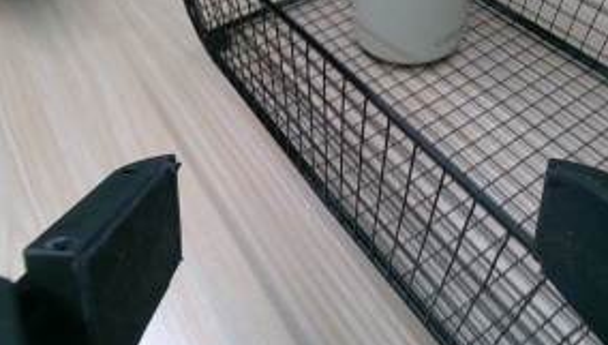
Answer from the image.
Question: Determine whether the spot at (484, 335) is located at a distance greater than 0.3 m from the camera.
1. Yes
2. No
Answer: 2. No

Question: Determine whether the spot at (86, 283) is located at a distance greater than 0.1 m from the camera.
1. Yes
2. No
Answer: 2. No

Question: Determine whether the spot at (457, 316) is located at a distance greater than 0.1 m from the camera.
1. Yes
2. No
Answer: 1. Yes

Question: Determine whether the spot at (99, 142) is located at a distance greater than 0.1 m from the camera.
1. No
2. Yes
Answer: 2. Yes

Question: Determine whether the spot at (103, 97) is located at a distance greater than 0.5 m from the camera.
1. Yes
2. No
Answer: 2. No

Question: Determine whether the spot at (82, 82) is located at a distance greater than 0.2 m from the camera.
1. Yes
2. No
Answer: 1. Yes

